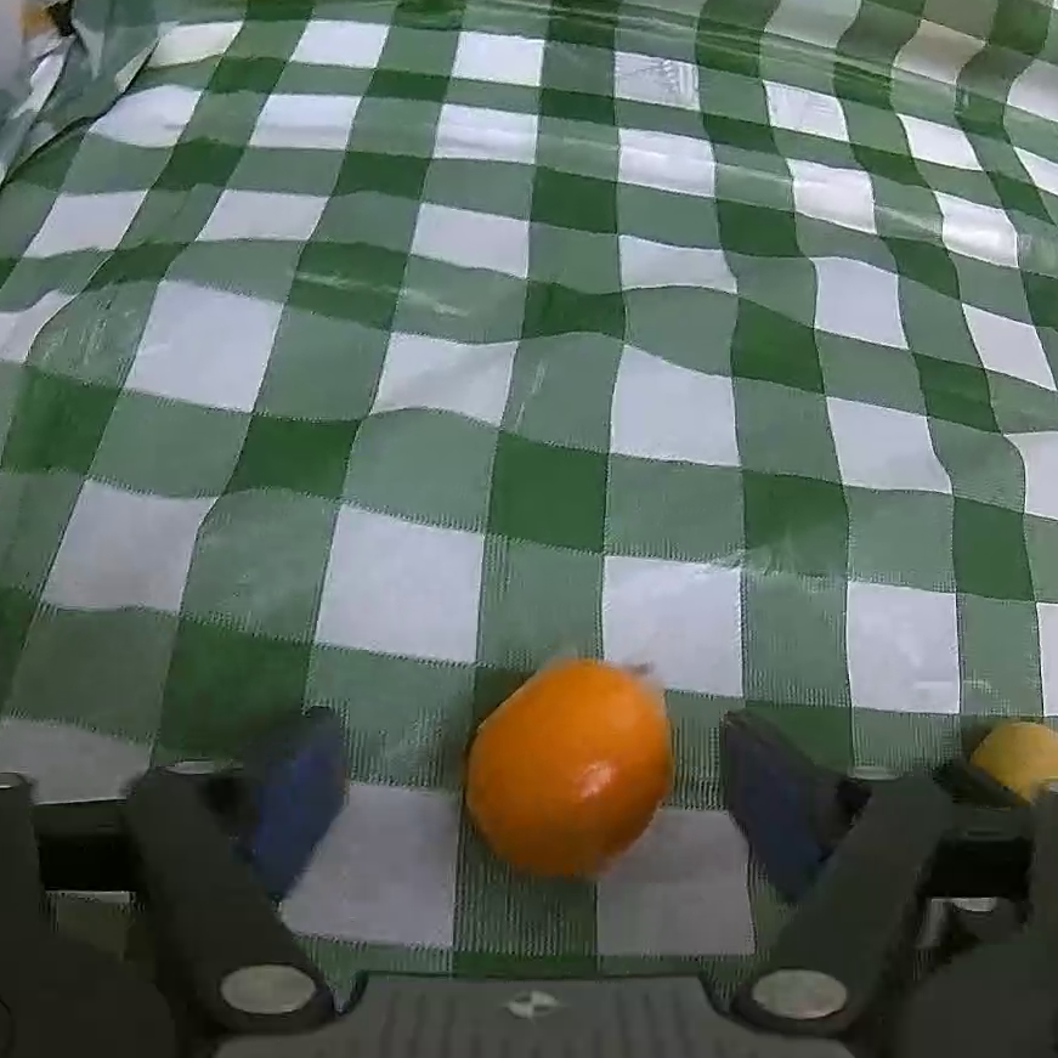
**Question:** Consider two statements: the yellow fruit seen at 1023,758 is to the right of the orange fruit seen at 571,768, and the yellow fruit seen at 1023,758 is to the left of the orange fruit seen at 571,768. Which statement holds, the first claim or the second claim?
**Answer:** the first claim

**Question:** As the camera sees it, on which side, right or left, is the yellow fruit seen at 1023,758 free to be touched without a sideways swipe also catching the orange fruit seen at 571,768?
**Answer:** right

